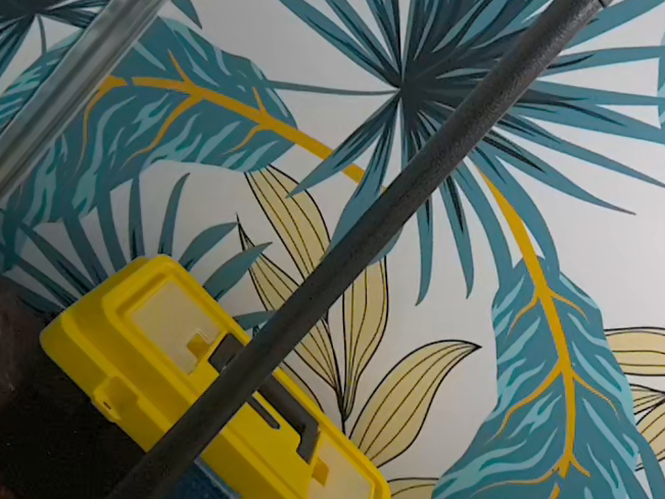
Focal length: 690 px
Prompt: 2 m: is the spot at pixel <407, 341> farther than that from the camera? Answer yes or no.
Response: No.

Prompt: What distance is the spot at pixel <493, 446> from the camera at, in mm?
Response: 765 mm.

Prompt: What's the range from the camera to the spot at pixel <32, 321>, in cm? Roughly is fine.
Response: 79 cm.

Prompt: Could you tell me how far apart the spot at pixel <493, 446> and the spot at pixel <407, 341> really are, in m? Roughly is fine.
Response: 0.15 m.

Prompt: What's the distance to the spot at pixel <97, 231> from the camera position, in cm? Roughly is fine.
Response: 81 cm.

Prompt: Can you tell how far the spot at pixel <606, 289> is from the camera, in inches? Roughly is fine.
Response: 27 in.

